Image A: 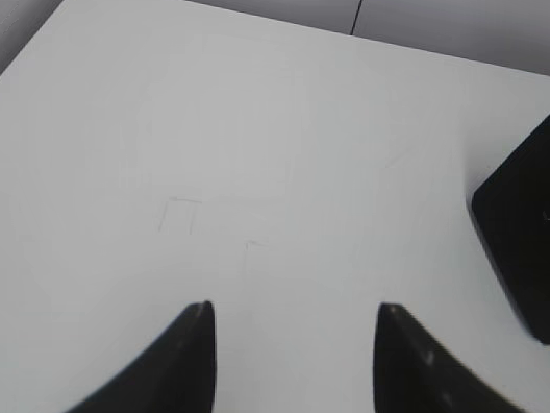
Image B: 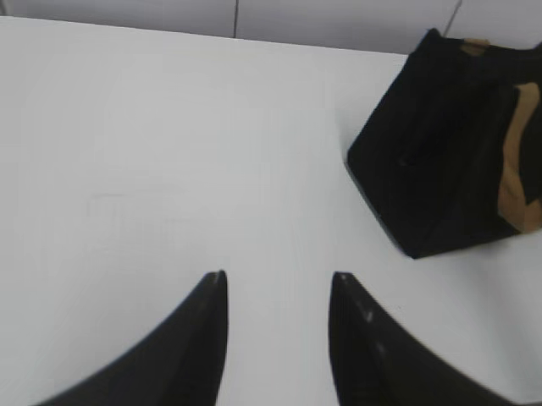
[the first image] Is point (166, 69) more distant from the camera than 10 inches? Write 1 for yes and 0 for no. 1
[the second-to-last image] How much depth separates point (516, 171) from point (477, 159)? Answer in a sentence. I'd say 4.3 inches.
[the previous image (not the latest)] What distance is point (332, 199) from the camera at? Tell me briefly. 17.6 inches.
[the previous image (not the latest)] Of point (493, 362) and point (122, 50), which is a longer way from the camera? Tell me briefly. Farther: point (122, 50)
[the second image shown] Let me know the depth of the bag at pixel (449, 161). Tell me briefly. Approximately 13.3 inches.
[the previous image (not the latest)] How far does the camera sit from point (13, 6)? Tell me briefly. Maybe 19.9 inches.
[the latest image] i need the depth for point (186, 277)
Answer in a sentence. That's 14.0 inches.
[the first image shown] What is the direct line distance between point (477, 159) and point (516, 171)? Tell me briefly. Estimated: 4.4 inches.
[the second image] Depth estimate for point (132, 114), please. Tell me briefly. 18.9 inches from the camera.
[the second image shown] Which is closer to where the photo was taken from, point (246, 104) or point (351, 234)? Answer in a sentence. The nearer one is point (351, 234).
